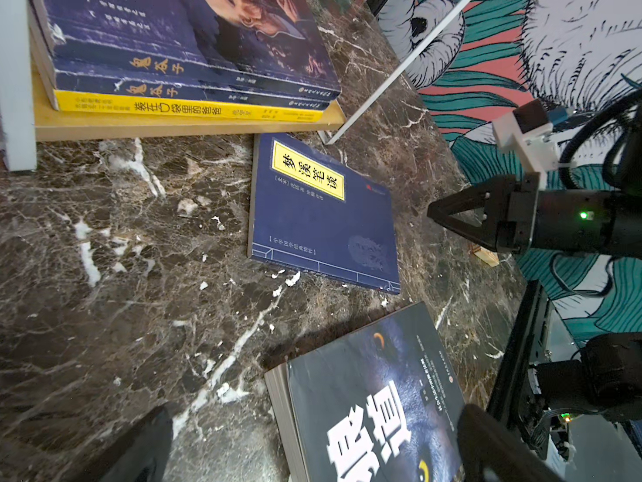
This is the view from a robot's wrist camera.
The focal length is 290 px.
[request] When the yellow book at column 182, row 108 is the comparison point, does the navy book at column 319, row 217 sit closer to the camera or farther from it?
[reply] Farther
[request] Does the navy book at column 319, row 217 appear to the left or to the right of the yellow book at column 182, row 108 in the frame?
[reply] Right
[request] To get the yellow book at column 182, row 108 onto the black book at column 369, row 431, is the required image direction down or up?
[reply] Down
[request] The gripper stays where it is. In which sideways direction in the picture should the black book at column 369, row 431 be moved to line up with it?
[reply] Left
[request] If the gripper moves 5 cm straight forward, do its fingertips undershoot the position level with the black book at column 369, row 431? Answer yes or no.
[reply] Yes
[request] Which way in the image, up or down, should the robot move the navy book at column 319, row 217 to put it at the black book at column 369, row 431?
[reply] Down
